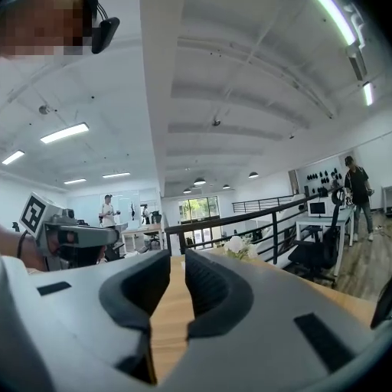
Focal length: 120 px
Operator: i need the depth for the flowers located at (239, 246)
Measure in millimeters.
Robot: It's about 468 mm away.
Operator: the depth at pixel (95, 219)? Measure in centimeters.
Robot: 448.9 cm or so.
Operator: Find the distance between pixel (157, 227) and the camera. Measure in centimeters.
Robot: Close to 283.1 cm.
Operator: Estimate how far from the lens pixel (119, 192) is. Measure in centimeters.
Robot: I'd say 500.3 cm.
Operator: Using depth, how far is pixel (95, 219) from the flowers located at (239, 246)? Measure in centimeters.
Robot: Around 667.9 cm.
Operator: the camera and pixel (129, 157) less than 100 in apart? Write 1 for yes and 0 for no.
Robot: 0
